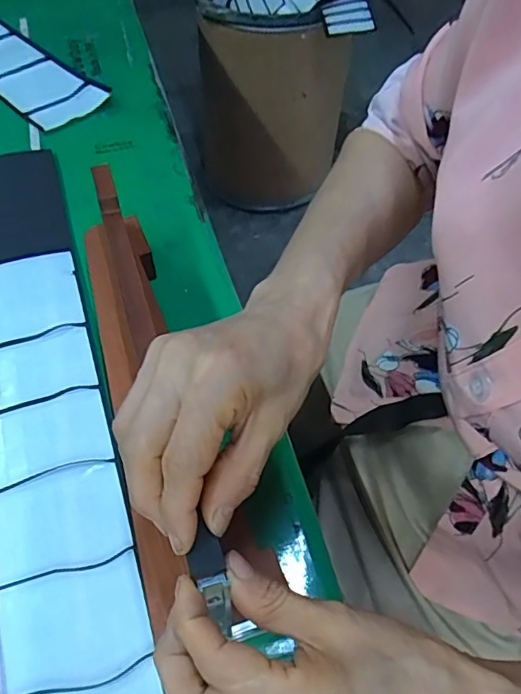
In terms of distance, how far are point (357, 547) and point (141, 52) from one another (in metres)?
0.657

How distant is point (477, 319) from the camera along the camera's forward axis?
231 mm

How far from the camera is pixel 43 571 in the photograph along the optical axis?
0.994 ft

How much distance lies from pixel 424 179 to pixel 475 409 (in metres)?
0.168

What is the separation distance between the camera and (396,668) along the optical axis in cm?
19.0

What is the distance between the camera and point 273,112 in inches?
52.87

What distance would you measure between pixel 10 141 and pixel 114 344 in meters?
0.330

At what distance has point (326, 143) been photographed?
183.7cm

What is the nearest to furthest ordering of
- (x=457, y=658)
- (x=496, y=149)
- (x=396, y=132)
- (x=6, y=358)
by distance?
(x=457, y=658), (x=496, y=149), (x=396, y=132), (x=6, y=358)

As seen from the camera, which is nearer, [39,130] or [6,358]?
[6,358]

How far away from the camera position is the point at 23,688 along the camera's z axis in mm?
263

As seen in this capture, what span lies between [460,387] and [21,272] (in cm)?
37.6

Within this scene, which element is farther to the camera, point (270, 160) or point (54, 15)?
point (270, 160)

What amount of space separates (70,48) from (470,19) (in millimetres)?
617

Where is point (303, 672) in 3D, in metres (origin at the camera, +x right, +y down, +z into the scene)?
(0.015, 0.116, 0.177)

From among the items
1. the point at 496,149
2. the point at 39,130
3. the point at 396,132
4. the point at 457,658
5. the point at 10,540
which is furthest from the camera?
the point at 39,130

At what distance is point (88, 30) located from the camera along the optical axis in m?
0.765

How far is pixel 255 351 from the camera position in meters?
0.216

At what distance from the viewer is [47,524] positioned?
0.323 metres

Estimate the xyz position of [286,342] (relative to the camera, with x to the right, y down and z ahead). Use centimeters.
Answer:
(1.0, 0.1, 23.1)

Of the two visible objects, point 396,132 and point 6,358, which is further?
point 6,358

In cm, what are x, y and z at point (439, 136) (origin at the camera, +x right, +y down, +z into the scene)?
(9.6, -11.3, 32.6)

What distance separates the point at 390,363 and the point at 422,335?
0.033 meters
